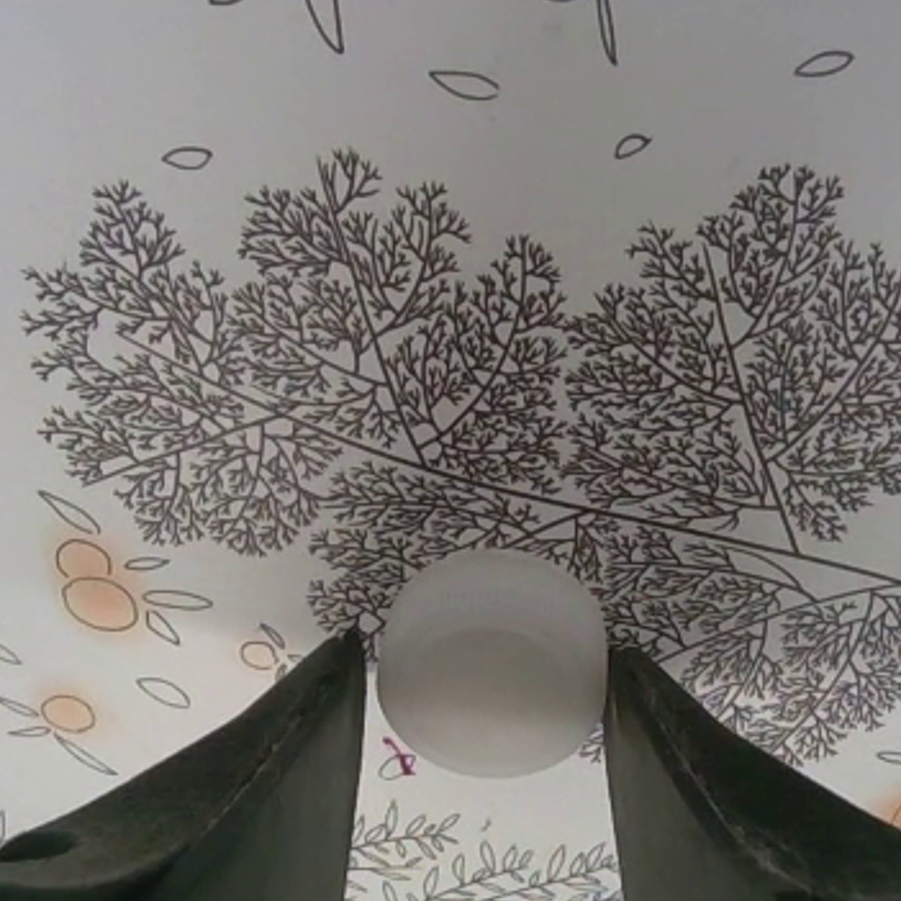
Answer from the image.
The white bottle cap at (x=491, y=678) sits 0.5 inches from the gripper's fingertips.
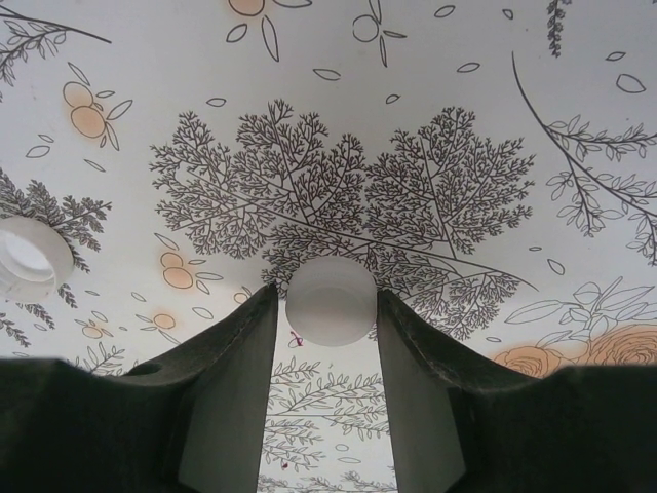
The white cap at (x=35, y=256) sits 4.2 inches from the gripper's fingertips.
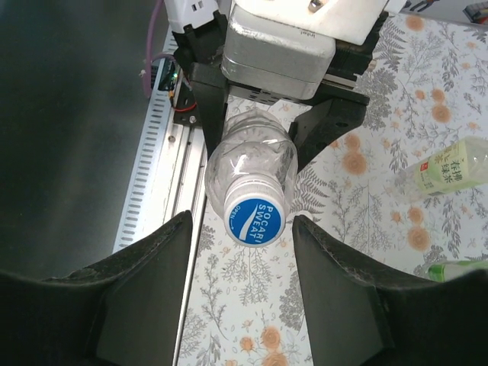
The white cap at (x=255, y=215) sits 0.5 inches from the gripper's fingertips.
